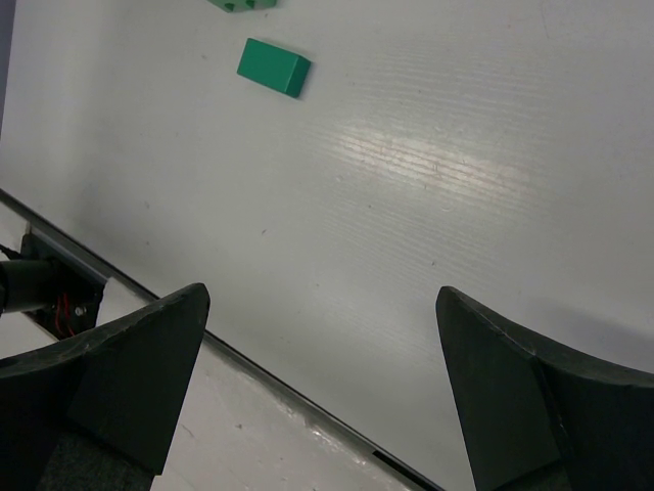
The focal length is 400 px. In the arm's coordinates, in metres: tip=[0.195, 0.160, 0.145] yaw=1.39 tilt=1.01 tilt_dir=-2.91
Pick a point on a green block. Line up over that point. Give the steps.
Green block: at (273, 67)
Going straight down, the gripper lands at: (437, 275)
Offset right in the image ~ -0.121 m
Offset up in the image ~ 0.157 m
Image right, in the arm's axes = (cos(yaw), sin(yaw)) = (cos(1.39), sin(1.39)) = (0.180, 0.984)
Image up, in the arm's axes = (-sin(yaw), cos(yaw)) = (-0.984, 0.180)
Move = offset right * image right + offset up * image up = -0.121 * (0.180, 0.984) + 0.157 * (-0.984, 0.180) = (-0.176, -0.091) m
Goal = tip + move = (0.195, 0.160) + (-0.176, -0.091) = (0.019, 0.069) m
Length of the move = sqrt((-0.176)**2 + (-0.091)**2) = 0.198 m
Lined up to begin with (within 0.02 m)? 0.198 >= 0.02, so no
